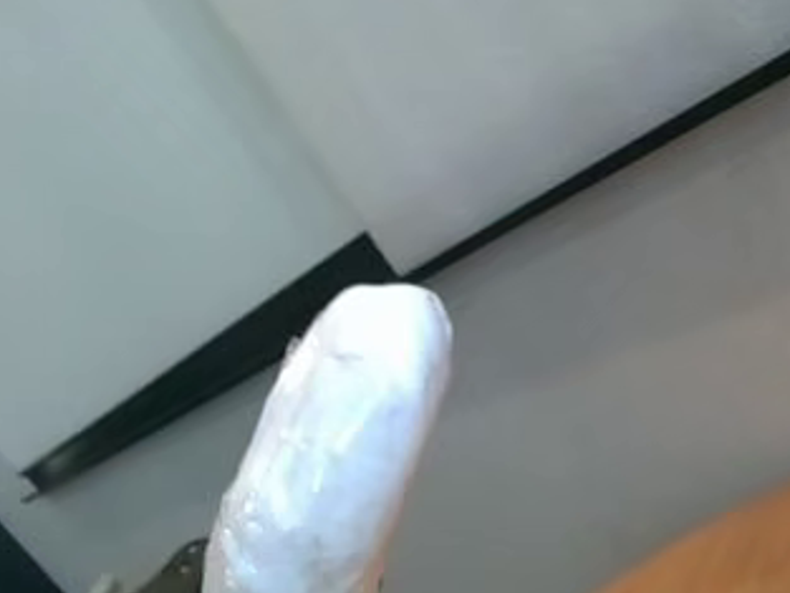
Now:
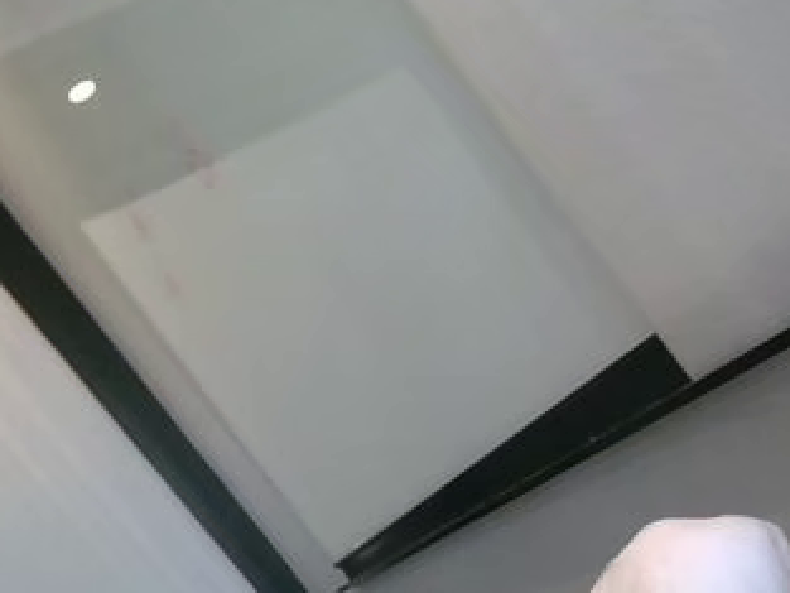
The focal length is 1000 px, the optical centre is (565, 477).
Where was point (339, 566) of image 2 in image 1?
[24, 474]
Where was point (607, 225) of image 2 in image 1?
[320, 123]
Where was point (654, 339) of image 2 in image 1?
[363, 238]
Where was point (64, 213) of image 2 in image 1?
out of view
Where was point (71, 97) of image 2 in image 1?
out of view
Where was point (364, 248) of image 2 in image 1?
[64, 128]
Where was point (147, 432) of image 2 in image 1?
out of view
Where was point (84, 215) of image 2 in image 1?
out of view
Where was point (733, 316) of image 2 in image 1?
[434, 217]
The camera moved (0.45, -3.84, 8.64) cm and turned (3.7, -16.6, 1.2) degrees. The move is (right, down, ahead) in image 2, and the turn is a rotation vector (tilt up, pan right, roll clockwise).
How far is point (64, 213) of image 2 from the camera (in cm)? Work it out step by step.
Match in image 1: out of view, so can't triangulate
Estimated depth ≈ 191.8 cm
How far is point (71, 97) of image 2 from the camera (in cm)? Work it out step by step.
Match in image 1: out of view, so can't triangulate
Estimated depth ≈ 146.9 cm
